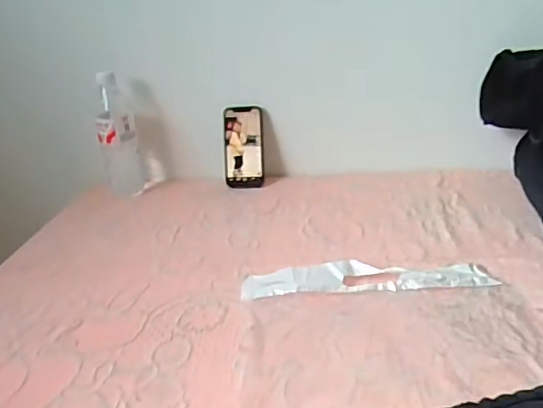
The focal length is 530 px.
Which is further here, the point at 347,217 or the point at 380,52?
the point at 380,52

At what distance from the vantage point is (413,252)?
70.4 cm

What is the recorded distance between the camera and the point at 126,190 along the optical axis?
98.2 cm

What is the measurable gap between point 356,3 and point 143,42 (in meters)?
0.42

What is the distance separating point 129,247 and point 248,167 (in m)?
0.27

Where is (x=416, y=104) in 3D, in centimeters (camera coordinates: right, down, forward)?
(29.6, -20.4, 107.5)

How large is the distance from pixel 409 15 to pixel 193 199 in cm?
55.1

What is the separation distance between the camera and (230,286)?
2.189 feet

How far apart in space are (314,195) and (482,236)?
0.28 metres

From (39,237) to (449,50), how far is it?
2.708ft

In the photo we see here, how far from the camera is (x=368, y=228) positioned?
78.1 cm

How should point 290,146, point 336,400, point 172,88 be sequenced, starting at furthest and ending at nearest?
1. point 290,146
2. point 172,88
3. point 336,400

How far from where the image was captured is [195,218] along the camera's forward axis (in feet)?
2.83

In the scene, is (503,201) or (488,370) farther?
(503,201)

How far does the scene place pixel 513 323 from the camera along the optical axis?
1.786 feet

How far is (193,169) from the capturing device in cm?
103.0

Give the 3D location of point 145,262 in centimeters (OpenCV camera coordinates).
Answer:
(-17.9, 8.4, 74.8)

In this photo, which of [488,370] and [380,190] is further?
[380,190]

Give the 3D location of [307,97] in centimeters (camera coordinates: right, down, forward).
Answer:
(7.2, -21.6, 106.6)

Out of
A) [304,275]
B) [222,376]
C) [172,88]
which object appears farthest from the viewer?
[172,88]

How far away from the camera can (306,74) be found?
105.7 cm

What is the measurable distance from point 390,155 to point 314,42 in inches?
10.95

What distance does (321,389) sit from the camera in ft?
1.60
